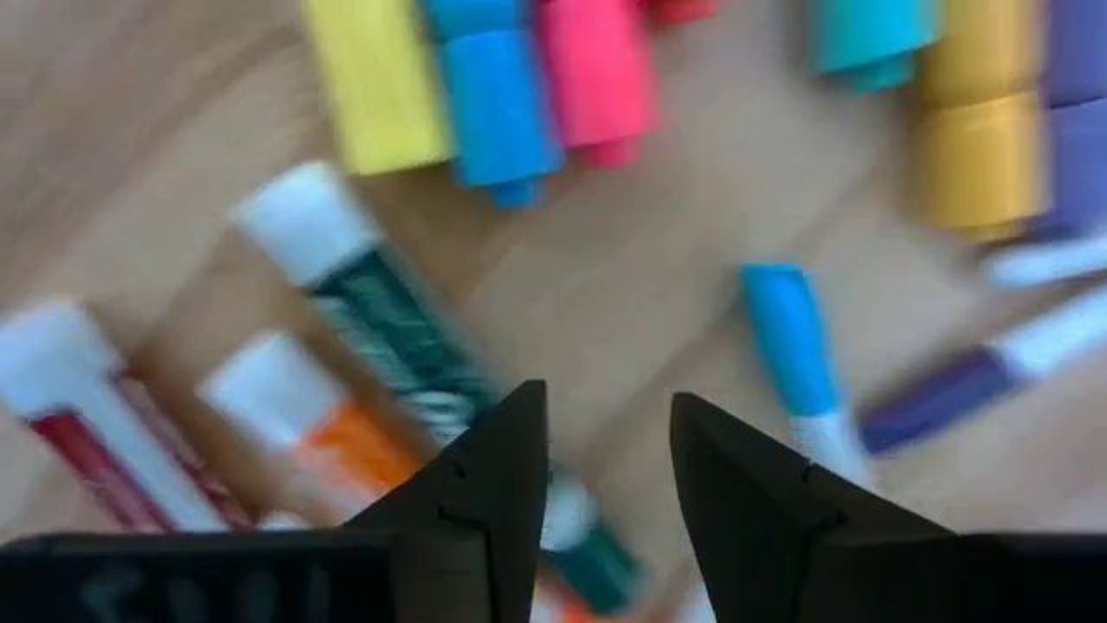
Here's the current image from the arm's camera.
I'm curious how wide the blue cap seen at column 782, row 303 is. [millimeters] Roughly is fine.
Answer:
14 millimeters.
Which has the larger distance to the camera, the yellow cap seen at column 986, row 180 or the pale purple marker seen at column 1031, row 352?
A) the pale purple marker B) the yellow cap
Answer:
A)
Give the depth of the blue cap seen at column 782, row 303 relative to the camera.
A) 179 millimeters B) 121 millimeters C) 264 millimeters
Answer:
B)
